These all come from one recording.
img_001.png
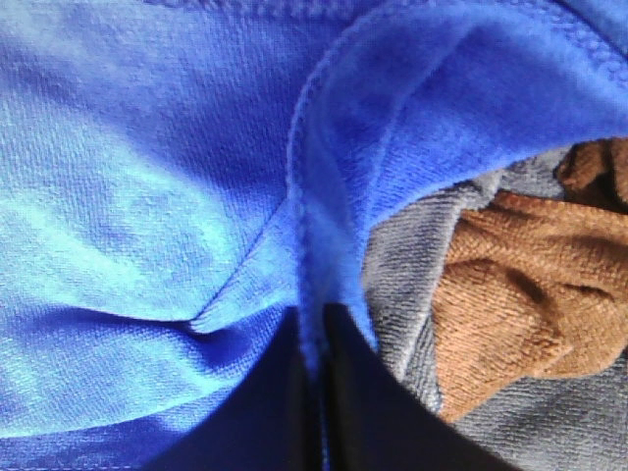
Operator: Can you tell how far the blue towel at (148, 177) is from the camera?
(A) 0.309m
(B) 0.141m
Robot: (B)
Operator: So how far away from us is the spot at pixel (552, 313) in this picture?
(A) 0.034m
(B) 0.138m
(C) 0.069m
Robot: (B)
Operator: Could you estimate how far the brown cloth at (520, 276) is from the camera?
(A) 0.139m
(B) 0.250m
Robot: (A)
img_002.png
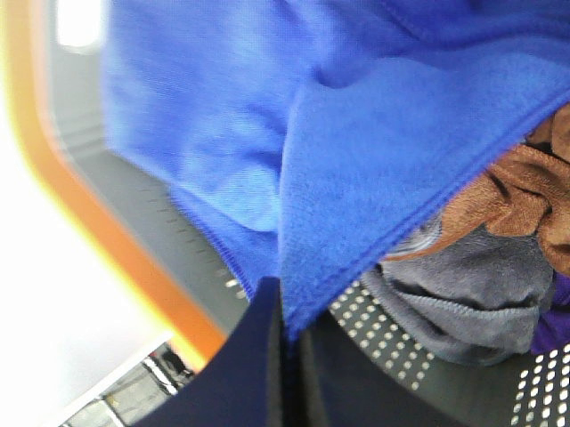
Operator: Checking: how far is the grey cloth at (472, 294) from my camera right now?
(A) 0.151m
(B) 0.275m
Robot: (B)
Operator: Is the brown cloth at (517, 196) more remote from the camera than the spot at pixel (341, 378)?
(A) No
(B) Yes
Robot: (B)
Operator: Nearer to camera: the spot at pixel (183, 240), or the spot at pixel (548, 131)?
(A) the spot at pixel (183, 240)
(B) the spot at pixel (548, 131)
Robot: (B)
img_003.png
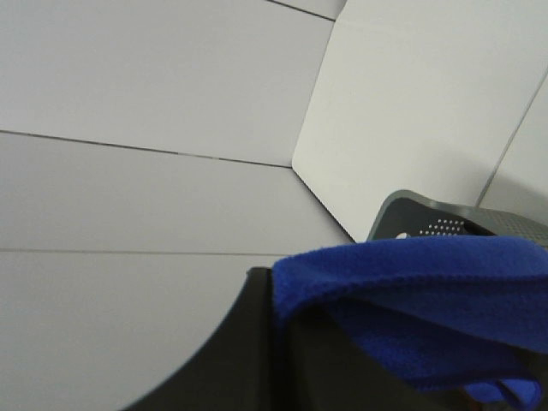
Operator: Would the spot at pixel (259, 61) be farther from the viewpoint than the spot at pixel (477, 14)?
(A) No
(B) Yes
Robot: (B)
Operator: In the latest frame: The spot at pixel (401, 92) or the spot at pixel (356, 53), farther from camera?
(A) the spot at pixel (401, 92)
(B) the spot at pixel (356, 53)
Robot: (B)
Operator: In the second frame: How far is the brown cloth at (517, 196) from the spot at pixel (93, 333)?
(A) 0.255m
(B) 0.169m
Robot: (A)
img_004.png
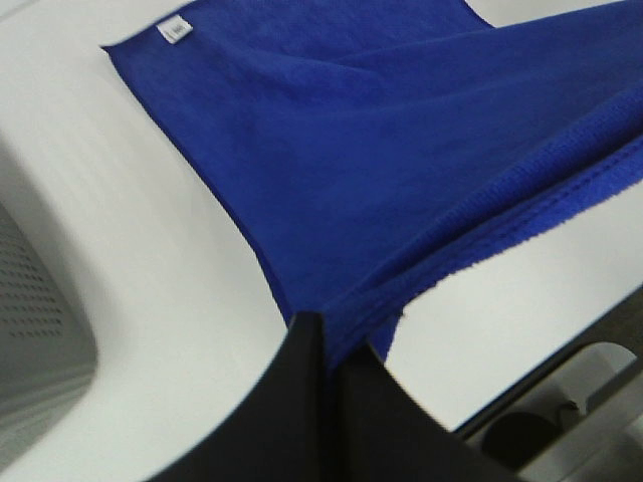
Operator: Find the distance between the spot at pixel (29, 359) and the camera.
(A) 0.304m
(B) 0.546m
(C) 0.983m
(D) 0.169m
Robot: (A)
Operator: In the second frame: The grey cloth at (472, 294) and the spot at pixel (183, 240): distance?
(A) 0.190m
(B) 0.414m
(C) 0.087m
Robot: (A)
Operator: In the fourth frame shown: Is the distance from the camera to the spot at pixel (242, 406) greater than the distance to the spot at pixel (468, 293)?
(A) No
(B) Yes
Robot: (A)
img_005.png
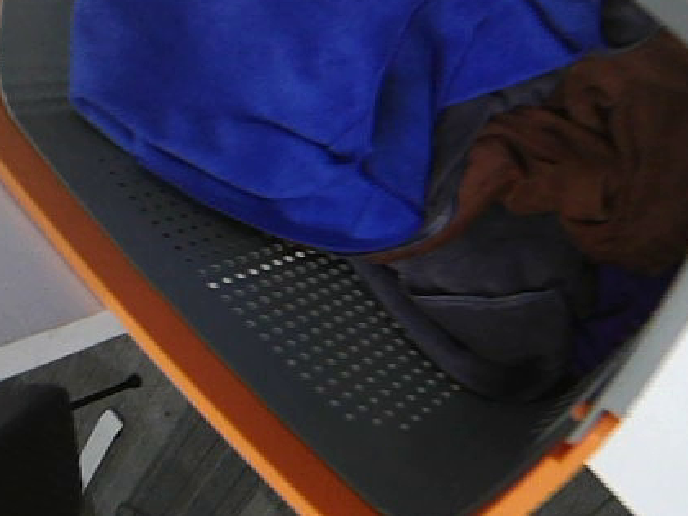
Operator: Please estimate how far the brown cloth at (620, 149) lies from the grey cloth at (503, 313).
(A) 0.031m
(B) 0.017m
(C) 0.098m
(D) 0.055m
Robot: (C)
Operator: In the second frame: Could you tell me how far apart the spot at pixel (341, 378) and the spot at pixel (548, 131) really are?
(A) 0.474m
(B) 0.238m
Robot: (B)
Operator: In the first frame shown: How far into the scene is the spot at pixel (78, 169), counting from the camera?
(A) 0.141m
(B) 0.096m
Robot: (A)
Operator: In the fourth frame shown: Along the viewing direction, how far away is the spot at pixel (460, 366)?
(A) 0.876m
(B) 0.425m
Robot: (B)
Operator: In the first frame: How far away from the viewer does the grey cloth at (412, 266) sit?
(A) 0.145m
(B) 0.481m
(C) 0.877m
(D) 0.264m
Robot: (A)
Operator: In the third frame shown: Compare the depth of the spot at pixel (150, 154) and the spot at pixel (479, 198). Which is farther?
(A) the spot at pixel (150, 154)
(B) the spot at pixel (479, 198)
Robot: (A)
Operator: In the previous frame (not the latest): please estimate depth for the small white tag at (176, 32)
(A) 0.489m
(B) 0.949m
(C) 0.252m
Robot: (A)
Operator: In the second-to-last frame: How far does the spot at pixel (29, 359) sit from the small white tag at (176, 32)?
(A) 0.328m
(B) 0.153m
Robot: (A)
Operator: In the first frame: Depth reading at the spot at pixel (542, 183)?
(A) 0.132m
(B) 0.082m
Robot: (A)
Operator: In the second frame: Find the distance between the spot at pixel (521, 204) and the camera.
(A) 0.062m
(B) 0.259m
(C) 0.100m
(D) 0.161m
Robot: (B)
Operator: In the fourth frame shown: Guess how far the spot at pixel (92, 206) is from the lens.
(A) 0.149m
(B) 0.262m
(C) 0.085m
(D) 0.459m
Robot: (D)
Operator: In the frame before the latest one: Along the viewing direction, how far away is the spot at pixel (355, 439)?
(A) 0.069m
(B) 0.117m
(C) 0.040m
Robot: (A)
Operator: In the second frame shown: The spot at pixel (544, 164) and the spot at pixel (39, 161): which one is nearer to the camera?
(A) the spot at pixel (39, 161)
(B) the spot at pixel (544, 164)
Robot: (B)
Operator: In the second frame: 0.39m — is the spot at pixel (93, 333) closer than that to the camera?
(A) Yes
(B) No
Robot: (A)
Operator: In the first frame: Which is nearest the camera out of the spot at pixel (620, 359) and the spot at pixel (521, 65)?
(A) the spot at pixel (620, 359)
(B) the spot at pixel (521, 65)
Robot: (B)
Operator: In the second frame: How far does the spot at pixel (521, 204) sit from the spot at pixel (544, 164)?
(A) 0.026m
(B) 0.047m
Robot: (A)
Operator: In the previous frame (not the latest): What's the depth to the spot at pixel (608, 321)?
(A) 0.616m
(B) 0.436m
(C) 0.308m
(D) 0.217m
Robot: (B)
